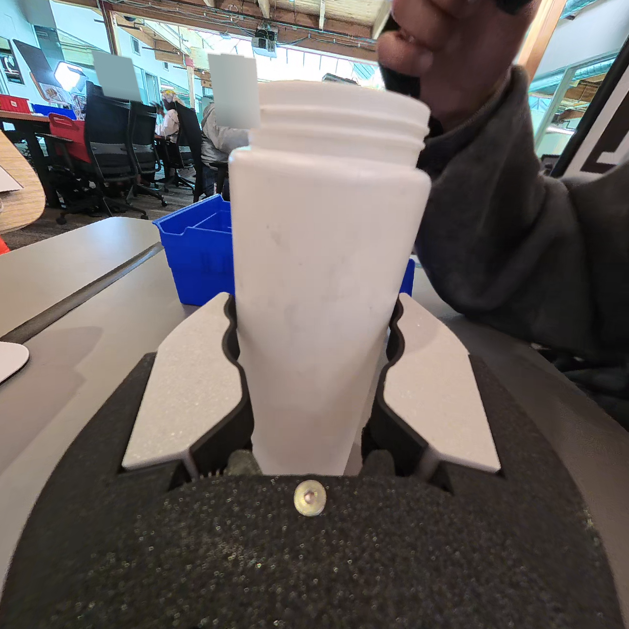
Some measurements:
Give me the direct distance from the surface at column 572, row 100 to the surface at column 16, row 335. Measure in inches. Roughly 266.5 inches.
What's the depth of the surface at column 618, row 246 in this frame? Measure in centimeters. That's 26.6 centimeters.
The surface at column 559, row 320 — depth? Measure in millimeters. 323 millimeters from the camera.
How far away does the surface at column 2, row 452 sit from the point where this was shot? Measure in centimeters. Maybe 16.6 centimeters.
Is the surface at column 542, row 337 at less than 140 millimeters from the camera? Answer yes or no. no
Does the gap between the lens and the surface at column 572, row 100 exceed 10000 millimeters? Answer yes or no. no
